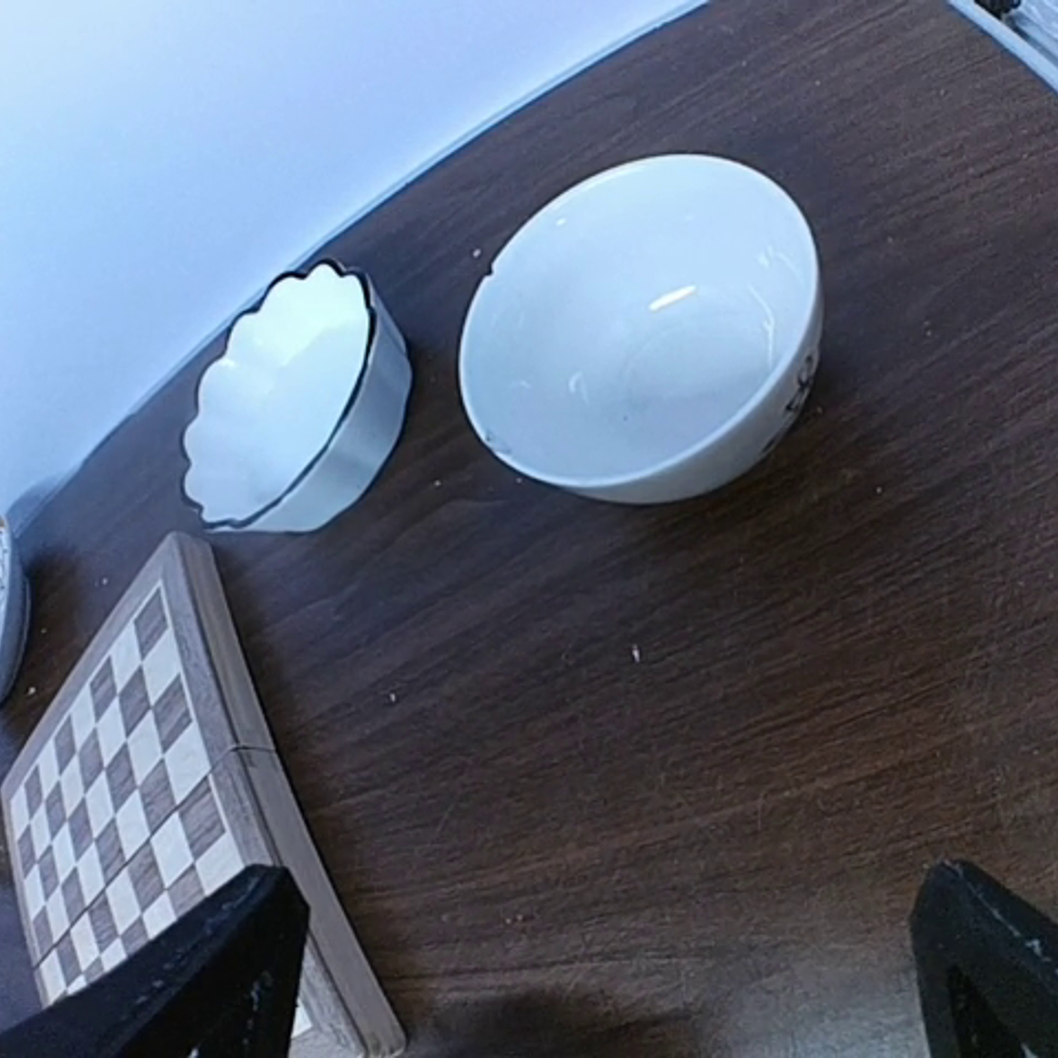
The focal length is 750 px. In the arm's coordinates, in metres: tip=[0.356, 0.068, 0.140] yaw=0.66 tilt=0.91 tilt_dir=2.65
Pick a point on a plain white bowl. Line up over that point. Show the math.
Plain white bowl: pixel (642, 329)
Spot straight below the gripper: (815, 860)
Gap right in the picture: about -0.036 m
Gap up in the picture: about 0.177 m
Picture right, in the arm's axes = (cos(yaw), sin(yaw)) = (cos(0.66), sin(0.66)) = (0.790, 0.613)
Picture up, in the arm's axes = (-sin(yaw), cos(yaw)) = (-0.613, 0.790)
Move = gap right * picture right + gap up * picture up = -0.036 * (0.790, 0.613) + 0.177 * (-0.613, 0.790) = (-0.137, 0.118) m
Target = tip + move = (0.356, 0.068) + (-0.137, 0.118) = (0.219, 0.186) m
Length of the move = sqrt((-0.137)^2 + 0.118^2) = 0.181 m
Lined up before moving (within 0.02 m)? 0.181 >= 0.02, so no
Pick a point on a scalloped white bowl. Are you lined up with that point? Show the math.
Scalloped white bowl: pixel (294, 430)
Spot straight below the gripper: (815, 860)
Gap right in the picture: about -0.236 m
Gap up in the picture: about 0.201 m
Picture right, in the arm's axes = (cos(yaw), sin(yaw)) = (cos(0.66), sin(0.66)) = (0.790, 0.613)
Picture up, in the arm's axes = (-sin(yaw), cos(yaw)) = (-0.613, 0.790)
Move = gap right * picture right + gap up * picture up = -0.236 * (0.790, 0.613) + 0.201 * (-0.613, 0.790) = (-0.310, 0.014) m
Target = tip + move = (0.356, 0.068) + (-0.310, 0.014) = (0.046, 0.082) m
Length of the move = sqrt((-0.310)^2 + 0.014^2) = 0.310 m
Lined up (within 0.02 m)? 0.310 >= 0.02, so no
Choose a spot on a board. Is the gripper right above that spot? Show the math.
Board: pixel (148, 787)
Spot straight below the gripper: (815, 860)
Gap right in the picture: about -0.308 m
Gap up in the picture: about 0.016 m
Picture right, in the arm's axes = (cos(yaw), sin(yaw)) = (cos(0.66), sin(0.66)) = (0.790, 0.613)
Picture up, in the arm's axes = (-sin(yaw), cos(yaw)) = (-0.613, 0.790)
Move = gap right * picture right + gap up * picture up = -0.308 * (0.790, 0.613) + 0.016 * (-0.613, 0.790) = (-0.253, -0.176) m
Target = tip + move = (0.356, 0.068) + (-0.253, -0.176) = (0.103, -0.108) m
Length of the move = sqrt((-0.253)^2 + (-0.176)^2) = 0.308 m
Lined up (within 0.02 m)? 0.308 >= 0.02, so no
